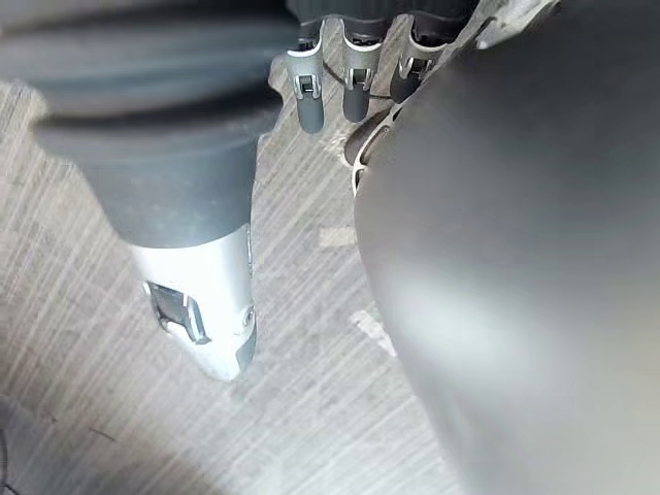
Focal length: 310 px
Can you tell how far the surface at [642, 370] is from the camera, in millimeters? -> It's 60 millimeters away.
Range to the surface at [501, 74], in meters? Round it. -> The camera is 0.10 meters from the surface at [501, 74].
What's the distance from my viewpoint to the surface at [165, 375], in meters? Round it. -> 0.81 meters from the camera.
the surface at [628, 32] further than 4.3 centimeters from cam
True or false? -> True
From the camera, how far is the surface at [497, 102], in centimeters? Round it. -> Depth: 9 centimeters.
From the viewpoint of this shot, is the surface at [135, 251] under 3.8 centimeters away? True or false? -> False
